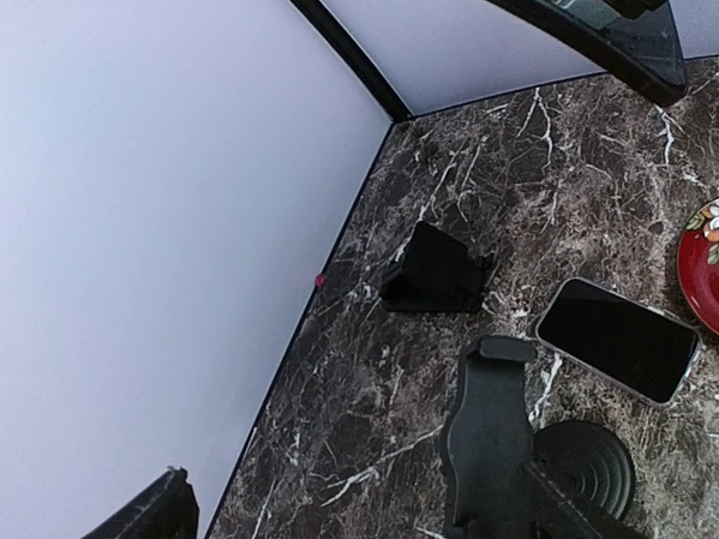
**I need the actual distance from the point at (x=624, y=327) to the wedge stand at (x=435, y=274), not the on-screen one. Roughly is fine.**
197 millimetres

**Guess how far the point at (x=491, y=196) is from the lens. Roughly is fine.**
508 millimetres

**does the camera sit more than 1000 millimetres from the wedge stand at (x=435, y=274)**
no

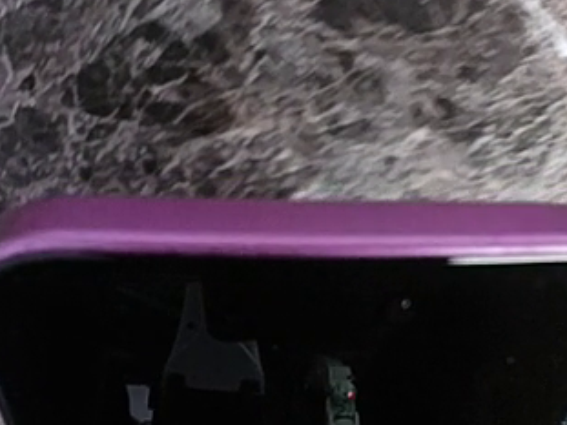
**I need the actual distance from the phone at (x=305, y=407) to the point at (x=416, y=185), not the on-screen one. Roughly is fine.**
104 millimetres

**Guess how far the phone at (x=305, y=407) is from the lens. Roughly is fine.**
68 millimetres

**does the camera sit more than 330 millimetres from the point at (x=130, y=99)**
no

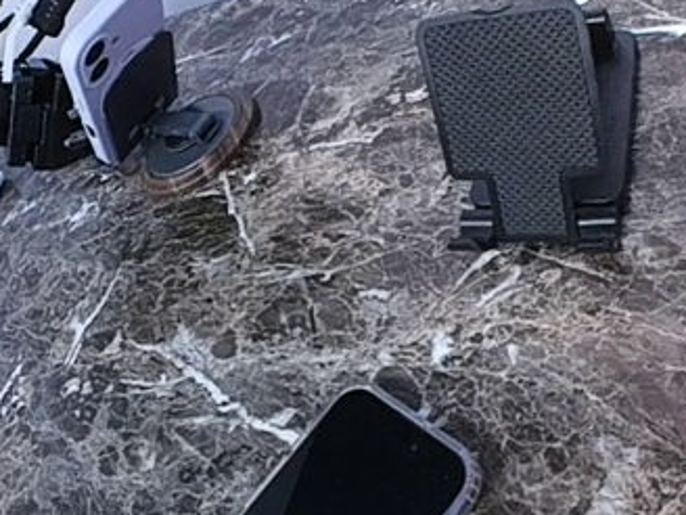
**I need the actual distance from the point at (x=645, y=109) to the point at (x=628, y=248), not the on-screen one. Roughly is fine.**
79 millimetres

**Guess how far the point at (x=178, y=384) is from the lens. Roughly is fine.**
348 millimetres

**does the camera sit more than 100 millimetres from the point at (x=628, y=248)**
yes

